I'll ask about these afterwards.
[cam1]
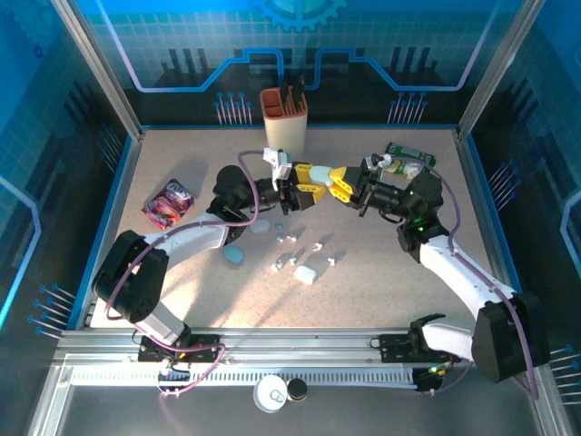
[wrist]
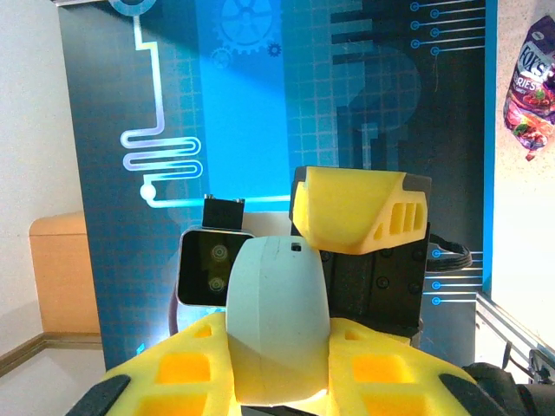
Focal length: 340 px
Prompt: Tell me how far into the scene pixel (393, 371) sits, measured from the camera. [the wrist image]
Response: 7.1cm

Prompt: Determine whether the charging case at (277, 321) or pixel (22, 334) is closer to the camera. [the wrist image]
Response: the charging case at (277, 321)

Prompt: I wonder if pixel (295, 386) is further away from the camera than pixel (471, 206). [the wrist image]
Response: no

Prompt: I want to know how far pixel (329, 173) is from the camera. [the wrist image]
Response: 11.4cm

